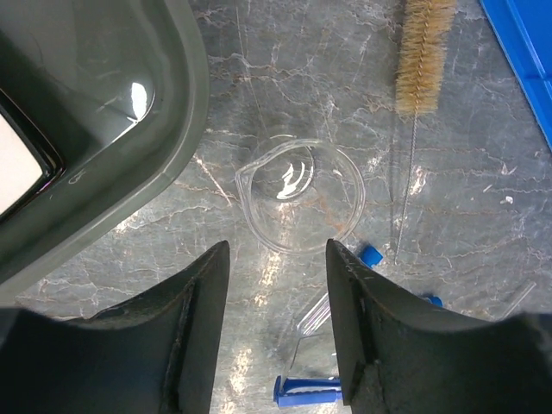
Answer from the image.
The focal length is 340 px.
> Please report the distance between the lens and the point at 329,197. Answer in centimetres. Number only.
23.3
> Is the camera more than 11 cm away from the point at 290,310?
Yes.
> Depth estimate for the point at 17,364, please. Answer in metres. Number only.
0.035
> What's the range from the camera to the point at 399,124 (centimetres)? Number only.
22.4
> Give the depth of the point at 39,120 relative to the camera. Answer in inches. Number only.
7.4
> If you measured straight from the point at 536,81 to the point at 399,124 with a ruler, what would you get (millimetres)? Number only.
89
